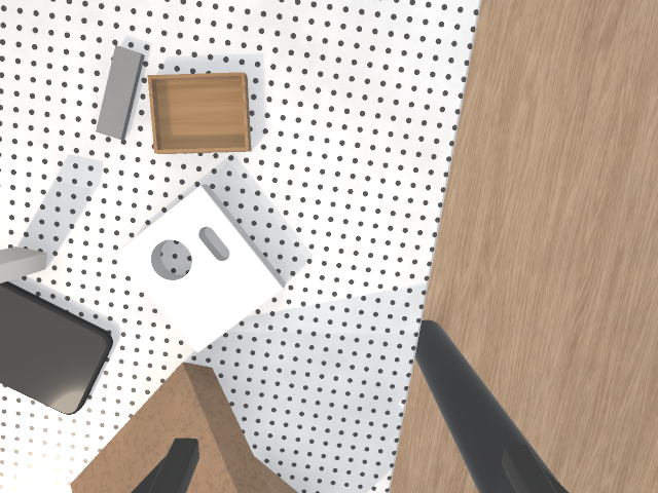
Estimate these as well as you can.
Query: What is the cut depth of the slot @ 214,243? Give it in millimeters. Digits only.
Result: 15
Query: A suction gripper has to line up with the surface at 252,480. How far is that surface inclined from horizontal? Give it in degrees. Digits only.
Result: 90
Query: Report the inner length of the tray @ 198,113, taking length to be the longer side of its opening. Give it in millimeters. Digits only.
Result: 62
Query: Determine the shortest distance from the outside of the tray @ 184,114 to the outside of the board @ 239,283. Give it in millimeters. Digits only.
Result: 23
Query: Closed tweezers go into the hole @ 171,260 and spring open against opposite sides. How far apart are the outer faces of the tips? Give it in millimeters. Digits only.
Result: 29
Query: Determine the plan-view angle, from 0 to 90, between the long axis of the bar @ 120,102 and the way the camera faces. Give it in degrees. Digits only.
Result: 15
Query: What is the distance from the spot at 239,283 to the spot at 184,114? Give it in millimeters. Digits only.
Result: 126
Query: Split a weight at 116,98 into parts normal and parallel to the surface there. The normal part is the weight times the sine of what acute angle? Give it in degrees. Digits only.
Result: 90
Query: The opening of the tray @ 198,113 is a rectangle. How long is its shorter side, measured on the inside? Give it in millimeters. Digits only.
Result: 48
